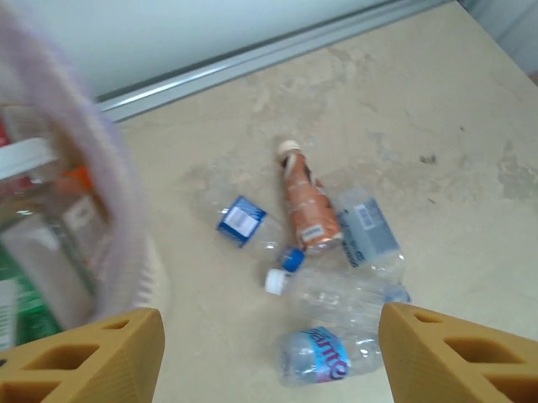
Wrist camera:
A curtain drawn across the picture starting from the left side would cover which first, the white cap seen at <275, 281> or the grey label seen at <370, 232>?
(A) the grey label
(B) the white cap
(B)

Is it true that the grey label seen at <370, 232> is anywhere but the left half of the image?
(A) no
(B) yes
(B)

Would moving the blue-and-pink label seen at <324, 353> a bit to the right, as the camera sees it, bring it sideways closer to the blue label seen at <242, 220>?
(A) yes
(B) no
(B)

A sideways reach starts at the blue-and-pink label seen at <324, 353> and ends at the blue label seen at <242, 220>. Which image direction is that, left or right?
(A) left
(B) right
(A)

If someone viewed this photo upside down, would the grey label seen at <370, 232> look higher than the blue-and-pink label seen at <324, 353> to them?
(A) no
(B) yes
(A)

